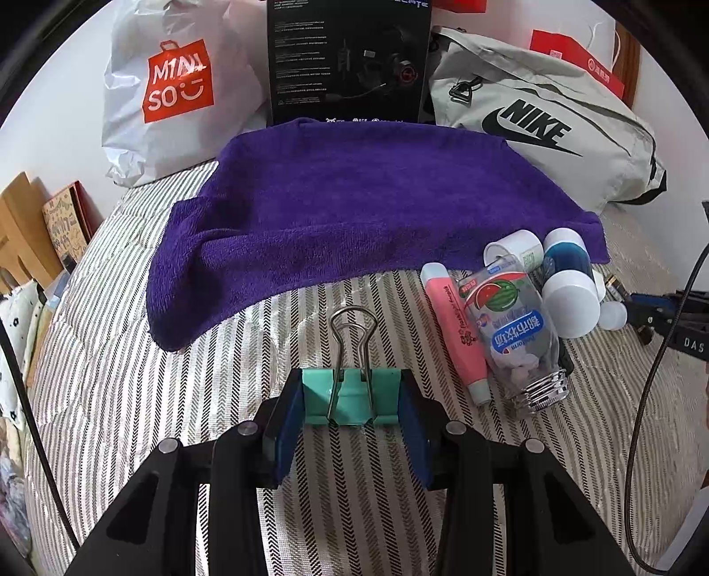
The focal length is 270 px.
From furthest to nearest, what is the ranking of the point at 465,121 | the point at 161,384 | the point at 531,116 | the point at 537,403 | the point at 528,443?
the point at 465,121 > the point at 531,116 > the point at 161,384 > the point at 537,403 > the point at 528,443

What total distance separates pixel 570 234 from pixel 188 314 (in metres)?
0.241

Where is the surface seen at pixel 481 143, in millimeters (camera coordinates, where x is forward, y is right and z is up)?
(281, 173, 216)

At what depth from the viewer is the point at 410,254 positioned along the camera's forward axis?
154 millimetres

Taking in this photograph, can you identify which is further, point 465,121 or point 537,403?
point 465,121

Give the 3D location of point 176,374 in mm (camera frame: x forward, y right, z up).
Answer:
(125, -96, -37)

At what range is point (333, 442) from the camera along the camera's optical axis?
11.0cm

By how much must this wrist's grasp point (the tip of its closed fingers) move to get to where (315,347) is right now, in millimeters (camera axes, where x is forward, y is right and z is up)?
(8, -18, 14)

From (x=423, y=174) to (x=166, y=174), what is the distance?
317mm

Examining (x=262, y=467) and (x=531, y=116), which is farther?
(x=531, y=116)

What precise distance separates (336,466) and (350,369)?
44 mm

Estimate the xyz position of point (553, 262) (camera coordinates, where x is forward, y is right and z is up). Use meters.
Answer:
(0.128, 0.122, 0.027)

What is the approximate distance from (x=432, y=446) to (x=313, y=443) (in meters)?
0.062

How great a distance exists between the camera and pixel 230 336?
0.141 metres

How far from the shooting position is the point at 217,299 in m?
0.142

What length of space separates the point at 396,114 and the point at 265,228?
284 millimetres

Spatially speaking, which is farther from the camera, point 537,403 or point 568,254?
point 568,254

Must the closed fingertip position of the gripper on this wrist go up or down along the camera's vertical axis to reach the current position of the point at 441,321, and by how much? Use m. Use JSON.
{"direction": "up", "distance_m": 0.027}

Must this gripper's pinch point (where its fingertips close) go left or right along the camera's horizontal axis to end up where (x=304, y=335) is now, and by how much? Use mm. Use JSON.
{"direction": "left", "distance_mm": 24}

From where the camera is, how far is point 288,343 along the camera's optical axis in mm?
140

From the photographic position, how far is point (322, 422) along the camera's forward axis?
111 millimetres

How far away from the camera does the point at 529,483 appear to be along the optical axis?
0.048 metres

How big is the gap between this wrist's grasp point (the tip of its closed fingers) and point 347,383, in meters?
0.023

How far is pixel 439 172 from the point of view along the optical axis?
0.252 m

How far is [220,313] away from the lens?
0.146 meters

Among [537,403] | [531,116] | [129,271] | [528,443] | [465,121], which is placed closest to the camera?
[528,443]

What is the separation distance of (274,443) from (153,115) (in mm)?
340
